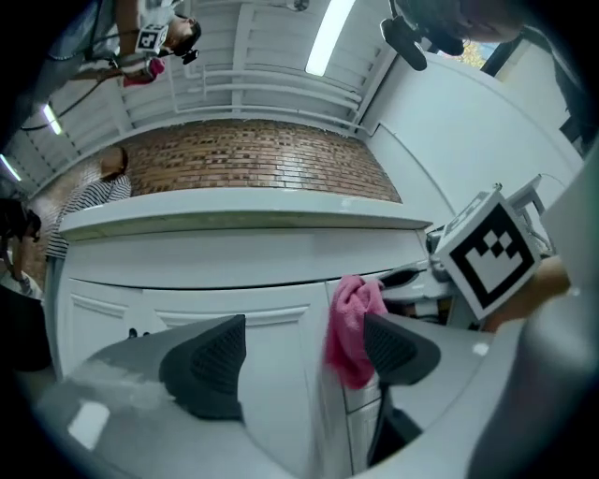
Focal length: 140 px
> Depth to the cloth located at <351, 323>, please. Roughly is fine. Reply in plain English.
The cloth located at <351, 323> appears at a camera distance of 0.13 m.
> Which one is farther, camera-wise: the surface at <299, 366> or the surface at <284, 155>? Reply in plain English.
In terms of distance to the camera, between the surface at <299, 366> and the surface at <284, 155> the larger belongs to the surface at <284, 155>.
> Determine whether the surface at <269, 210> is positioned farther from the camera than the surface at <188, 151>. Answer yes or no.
No
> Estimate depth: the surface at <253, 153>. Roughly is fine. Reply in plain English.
From the lens, the surface at <253, 153> is about 0.95 m away.
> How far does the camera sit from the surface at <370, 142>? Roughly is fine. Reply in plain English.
The depth of the surface at <370, 142> is 1.46 m.
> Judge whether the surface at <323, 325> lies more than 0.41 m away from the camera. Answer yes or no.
No
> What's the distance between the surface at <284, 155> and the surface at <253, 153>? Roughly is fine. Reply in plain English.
The distance of the surface at <284, 155> from the surface at <253, 153> is about 0.24 m.
